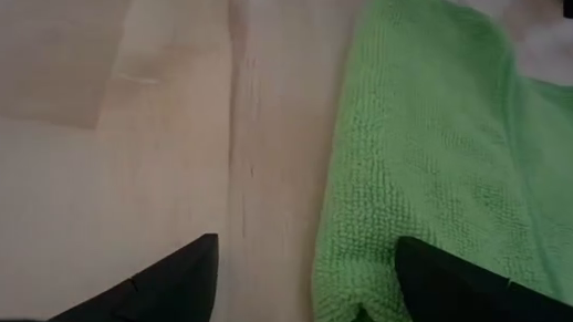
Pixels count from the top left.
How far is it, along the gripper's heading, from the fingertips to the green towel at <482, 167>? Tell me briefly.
Still 0.050 metres.
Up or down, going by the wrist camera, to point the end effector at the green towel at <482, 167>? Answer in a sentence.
Shift up.
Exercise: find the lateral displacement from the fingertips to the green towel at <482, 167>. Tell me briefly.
For the green towel at <482, 167>: 0.075 metres to the right.
